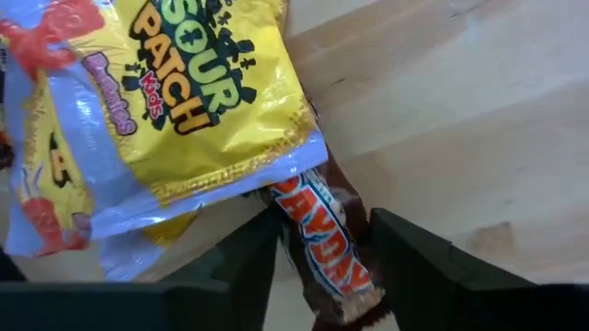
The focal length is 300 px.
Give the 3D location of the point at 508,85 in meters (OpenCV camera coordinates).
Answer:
(0.069, -0.027, 0.096)

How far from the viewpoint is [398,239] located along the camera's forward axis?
8.1 centimetres

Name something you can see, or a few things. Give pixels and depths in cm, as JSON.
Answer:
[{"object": "brown bar", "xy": [324, 241], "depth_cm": 9.5}]

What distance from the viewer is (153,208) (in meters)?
0.098

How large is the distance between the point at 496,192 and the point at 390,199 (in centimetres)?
3.8

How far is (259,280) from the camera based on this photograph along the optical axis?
0.256ft

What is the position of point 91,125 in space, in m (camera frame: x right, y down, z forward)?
(-0.063, -0.013, 0.090)

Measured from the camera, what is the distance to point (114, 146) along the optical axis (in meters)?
0.090

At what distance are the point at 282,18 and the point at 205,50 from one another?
26mm

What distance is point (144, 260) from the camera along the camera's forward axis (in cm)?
11.0

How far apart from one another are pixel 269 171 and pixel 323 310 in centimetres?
5.6

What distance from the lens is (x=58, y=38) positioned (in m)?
0.088

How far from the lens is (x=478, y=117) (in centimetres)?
10.0

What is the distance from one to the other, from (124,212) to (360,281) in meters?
0.083

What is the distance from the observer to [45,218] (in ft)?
0.358
